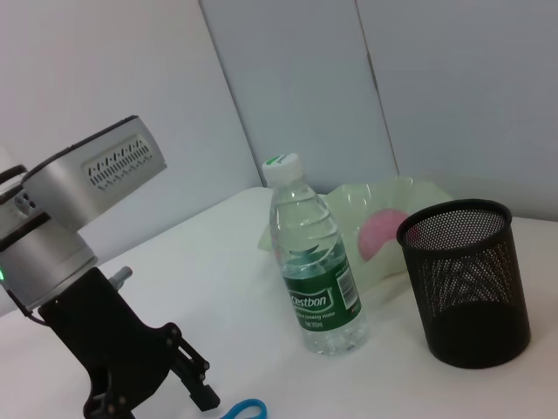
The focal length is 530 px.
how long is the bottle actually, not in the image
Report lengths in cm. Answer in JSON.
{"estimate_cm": 18}
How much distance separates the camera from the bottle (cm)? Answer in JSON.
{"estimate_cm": 43}
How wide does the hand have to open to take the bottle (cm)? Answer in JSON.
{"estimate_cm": 6}
